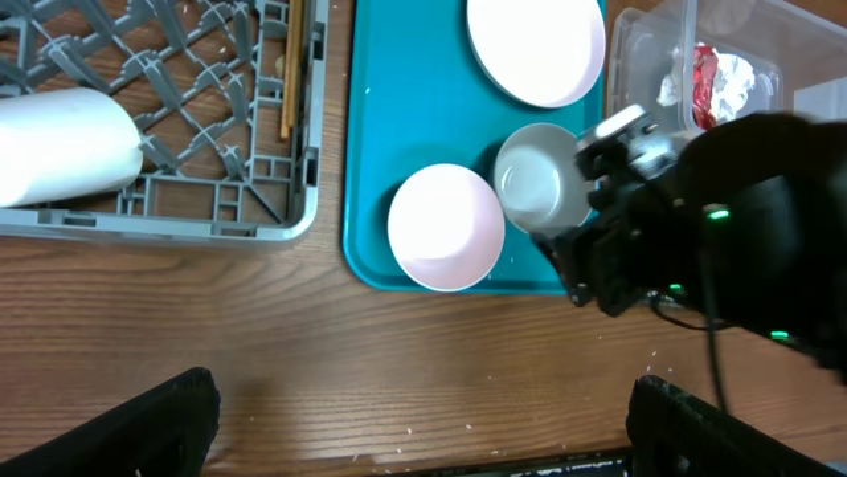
1. In the real world, how wide is the bowl @ (445, 213)? Tell me briefly.
roughly 120 mm
2. Depth reading at the bowl @ (445, 213)? Tell me briefly.
About 434 mm from the camera.
